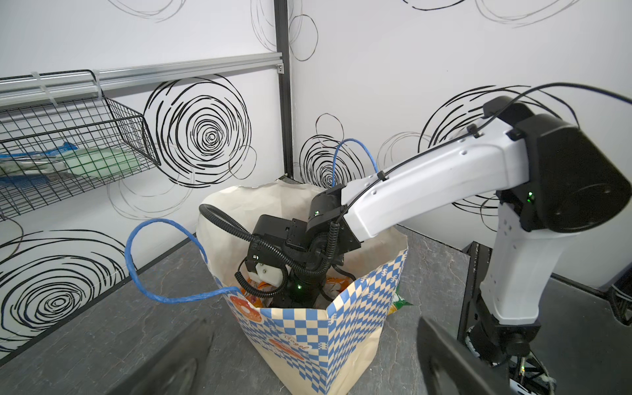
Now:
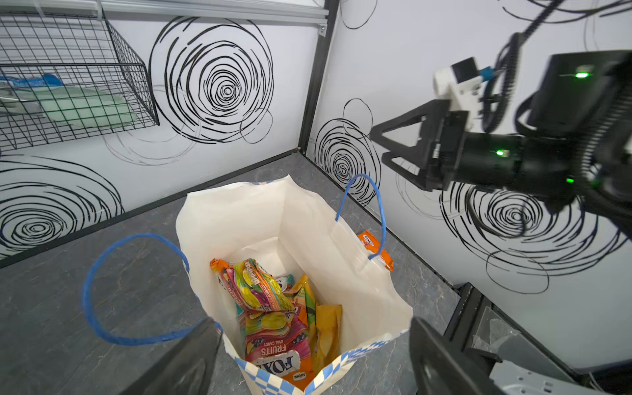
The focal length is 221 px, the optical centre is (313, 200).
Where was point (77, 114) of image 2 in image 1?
[94, 166]
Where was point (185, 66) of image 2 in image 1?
[172, 123]
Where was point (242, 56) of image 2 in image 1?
[218, 104]
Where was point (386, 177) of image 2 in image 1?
[369, 171]
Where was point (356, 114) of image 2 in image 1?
[327, 126]
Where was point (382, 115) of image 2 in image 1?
[349, 121]
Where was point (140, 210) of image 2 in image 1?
[151, 263]
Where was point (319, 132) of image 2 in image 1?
[300, 154]
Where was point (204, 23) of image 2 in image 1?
[182, 85]
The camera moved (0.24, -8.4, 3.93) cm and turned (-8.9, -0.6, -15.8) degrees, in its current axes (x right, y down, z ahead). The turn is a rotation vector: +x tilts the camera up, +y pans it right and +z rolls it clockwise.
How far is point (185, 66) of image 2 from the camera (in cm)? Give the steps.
Match in image 1: (172, 123)
Lens distortion: small, but non-square pixels can throw off triangulation
Estimated depth ≈ 49.4 cm
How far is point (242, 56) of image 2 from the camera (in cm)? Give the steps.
Match in image 1: (218, 104)
Lens distortion: small, but non-square pixels can throw off triangulation
Estimated depth ≈ 56.2 cm
